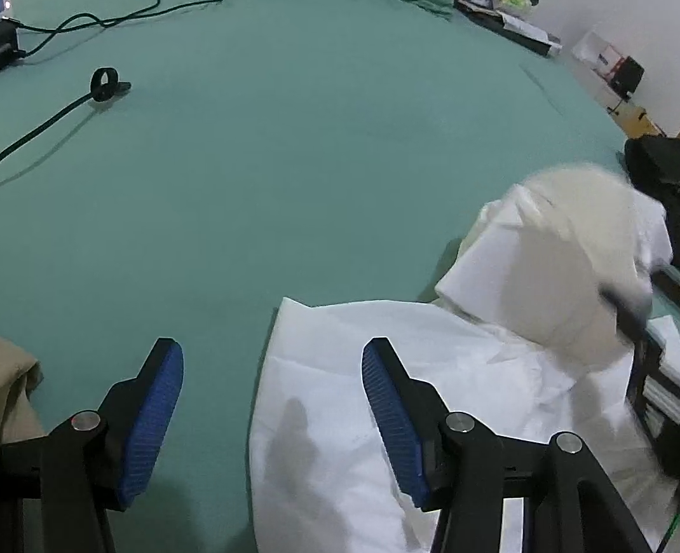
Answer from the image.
(1) is pixel [16, 152] further away than 45 centimeters from cam
[A] No
[B] Yes
Solution: A
(2) At what distance from the camera does pixel [81, 275] appear?
[A] 8.4 centimeters
[B] 16.7 centimeters
Solution: B
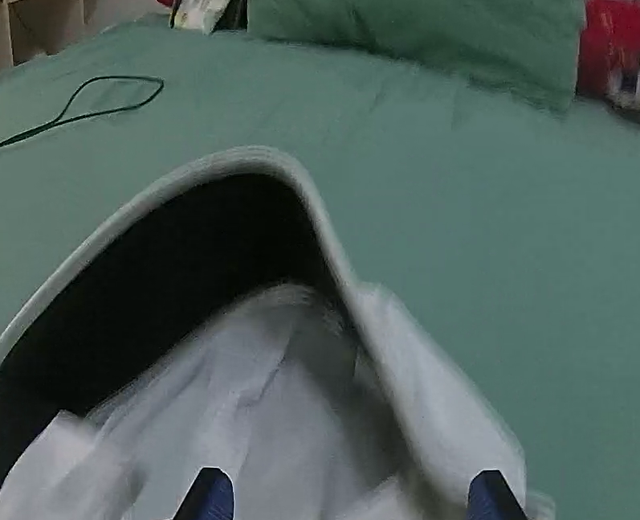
(3) is pixel [617, 376] further away than 10 centimeters from cam
[A] Yes
[B] No
Solution: A
(4) At what distance from the camera does pixel [160, 302] appear?
[A] 2.0 centimeters
[B] 20.0 centimeters
[C] 4.3 centimeters
[D] 9.2 centimeters
Solution: B
